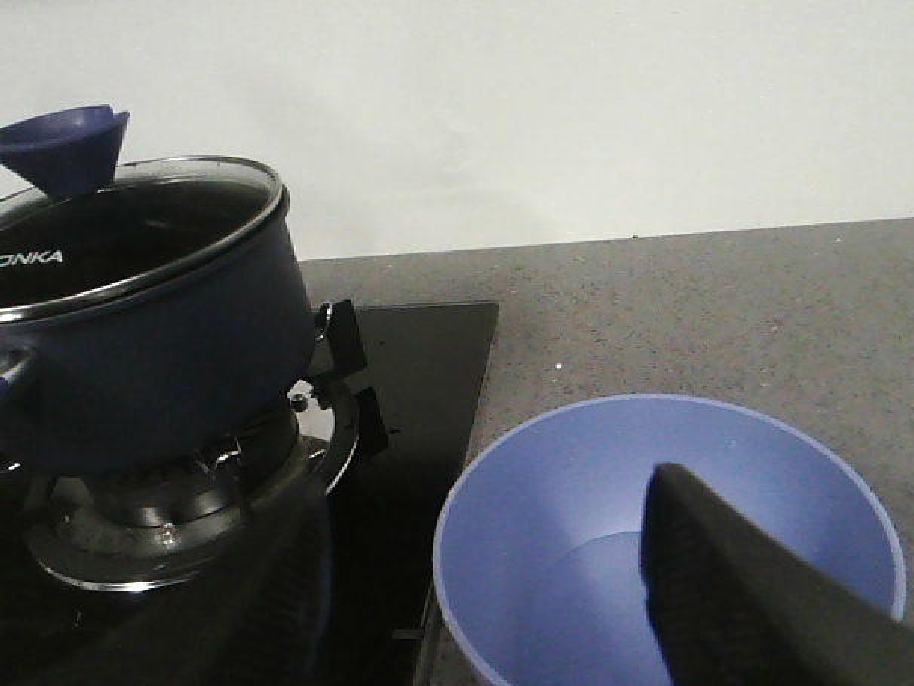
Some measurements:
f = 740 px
**To get to the pot at 156,315, does the blue bowl at 540,594 need to travel up or down in the frame?**
up

**I need the blue bowl at 540,594 lined up with the gripper without moving the gripper. Should I move it left or right, as it appears in the image?**
left

**Quick one: left or right to back the gripper off from the pot at 156,315?**
right

**With respect to the image's vertical axis, is the lid knob displaced down or up from the blue bowl at 540,594?**
up

**To keep away from the lid knob, should the gripper head left or head right?**
right

